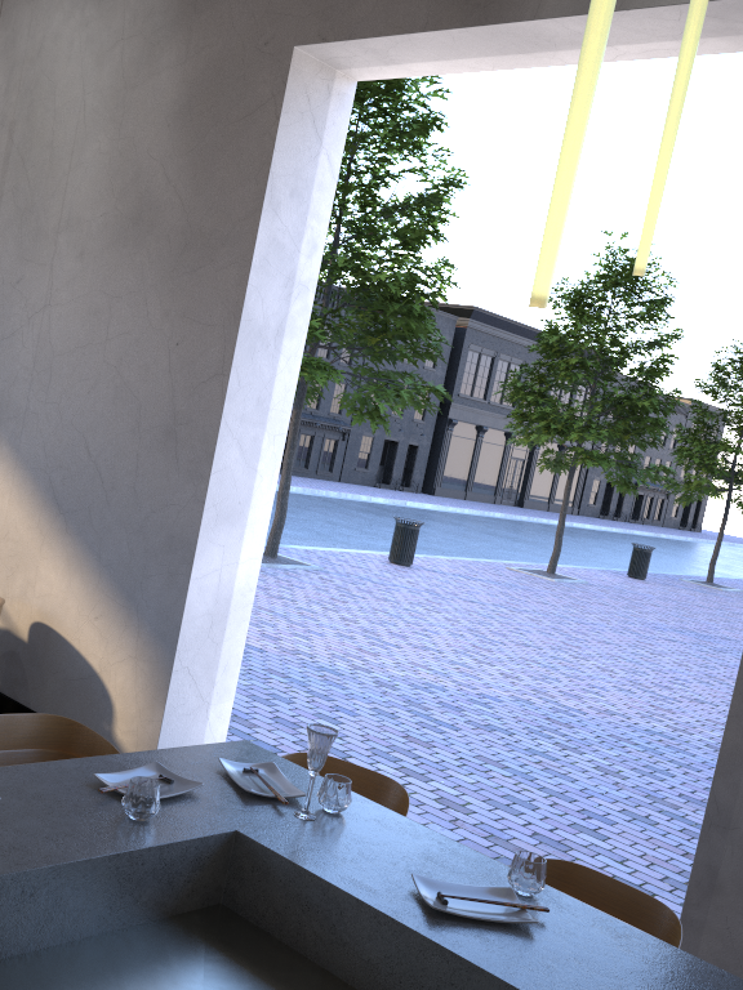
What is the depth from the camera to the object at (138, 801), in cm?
263.0
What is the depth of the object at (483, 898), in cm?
249.7
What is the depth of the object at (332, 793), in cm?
293.7
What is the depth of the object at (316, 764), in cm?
285.2
